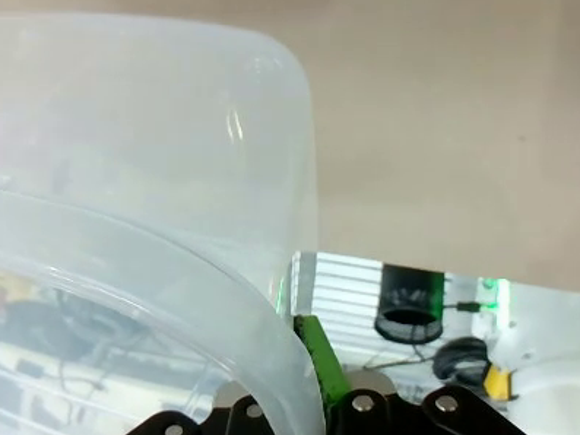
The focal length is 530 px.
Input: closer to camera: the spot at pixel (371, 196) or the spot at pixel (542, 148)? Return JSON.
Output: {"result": "spot at pixel (542, 148)"}
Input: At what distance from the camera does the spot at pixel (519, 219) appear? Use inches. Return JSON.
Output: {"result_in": 13.8}
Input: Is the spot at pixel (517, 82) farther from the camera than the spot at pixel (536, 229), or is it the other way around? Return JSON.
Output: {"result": "spot at pixel (536, 229)"}
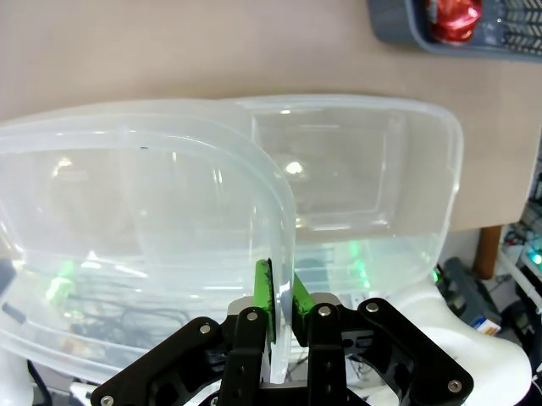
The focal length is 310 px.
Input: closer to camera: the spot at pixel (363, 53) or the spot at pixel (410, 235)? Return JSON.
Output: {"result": "spot at pixel (363, 53)"}
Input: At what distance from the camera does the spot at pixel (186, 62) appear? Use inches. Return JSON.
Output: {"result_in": 12.0}
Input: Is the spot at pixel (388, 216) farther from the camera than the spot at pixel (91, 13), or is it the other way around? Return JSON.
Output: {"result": "spot at pixel (388, 216)"}
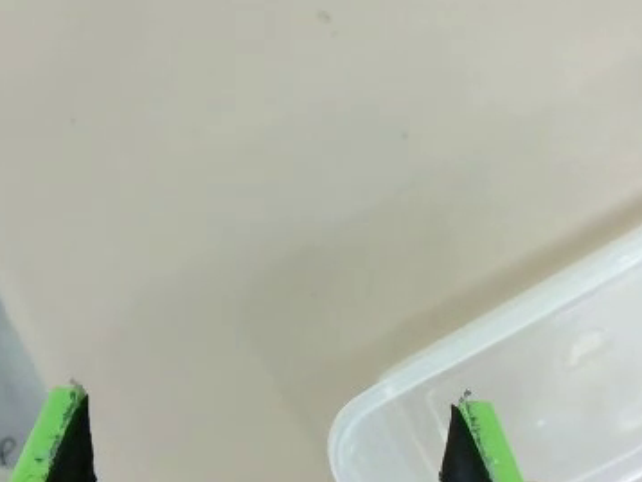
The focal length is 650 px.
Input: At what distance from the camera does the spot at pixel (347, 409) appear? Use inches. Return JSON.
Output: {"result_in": 17.3}
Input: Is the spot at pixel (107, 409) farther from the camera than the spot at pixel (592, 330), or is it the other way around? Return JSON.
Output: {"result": "spot at pixel (107, 409)"}
